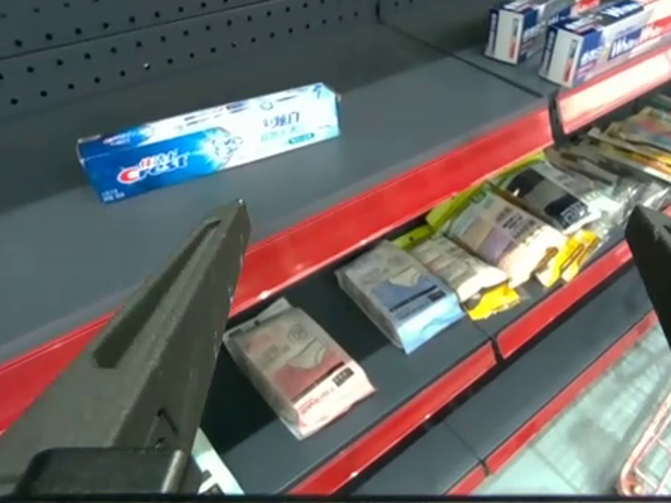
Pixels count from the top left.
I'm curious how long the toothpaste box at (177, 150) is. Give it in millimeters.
205 millimeters or so.
